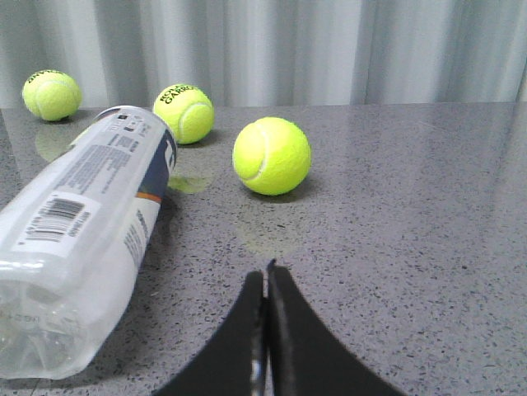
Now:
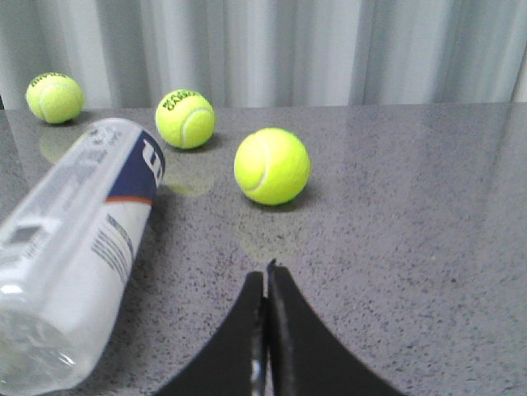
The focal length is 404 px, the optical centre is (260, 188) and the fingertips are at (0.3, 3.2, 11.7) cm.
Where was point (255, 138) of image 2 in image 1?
[255, 125]
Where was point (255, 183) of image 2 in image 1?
[255, 171]
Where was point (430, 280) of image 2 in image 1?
[439, 266]
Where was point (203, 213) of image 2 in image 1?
[201, 203]
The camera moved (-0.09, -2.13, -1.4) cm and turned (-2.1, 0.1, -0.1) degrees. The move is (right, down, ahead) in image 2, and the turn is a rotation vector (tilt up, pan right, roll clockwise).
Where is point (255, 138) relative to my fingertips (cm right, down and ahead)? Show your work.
Match in image 1: (255, 125)
Lens distortion: small
Corrected for the turn = (255, 125) rotated by (2.1, -0.1, 0.1) degrees = (254, 110)
Disparity in y = 110 - 138 = -28 px
Pixels from centre = 110 - 188 = -78 px
Depth = (focal length * move down - pixels from centre * move ahead) / disparity = (404 * (-2.13) - (-78) * (-1.4)) / (-28) = (-860.52 - 109.2) / (-28) = -969.72 / (-28) = 34.6 cm
Right of the camera = (x - centre x) * depth / focal length = (255 - 260) * 34.6 / 404 = -0.4 cm
Down from the camera = (y - centre y) * depth / focal length = (138 - 188) * 34.6 / 404 = -4.3 cm
Offset = (right, down, depth) - fingertips = (-0.4, -4.3, 34.6) - (0.3, 3.2, 11.7) = (-0.7, -7.5, 22.9) cm
Between the fingers? no
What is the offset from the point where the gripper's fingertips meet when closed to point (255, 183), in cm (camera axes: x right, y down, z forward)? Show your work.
Match in image 1: (255, 171)
Lens distortion: small
Corrected for the turn = (255, 171) rotated by (2.1, -0.1, 0.1) degrees = (254, 156)
Disparity in y = 156 - 183 = -27 px
Pixels from centre = 156 - 188 = -32 px
Depth = (focal length * move down - pixels from centre * move ahead) / disparity = (404 * (-2.13) - (-32) * (-1.4)) / (-27) = (-860.52 - 44.8) / (-27) = -905.32 / (-27) = 33.5 cm
Right of the camera = (x - centre x) * depth / focal length = (255 - 260) * 33.5 / 404 = -0.4 cm
Down from the camera = (y - centre y) * depth / focal length = (183 - 188) * 33.5 / 404 = -0.4 cm
Offset = (right, down, depth) - fingertips = (-0.4, -0.4, 33.5) - (0.3, 3.2, 11.7) = (-0.7, -3.6, 21.8) cm
Between the fingers? no
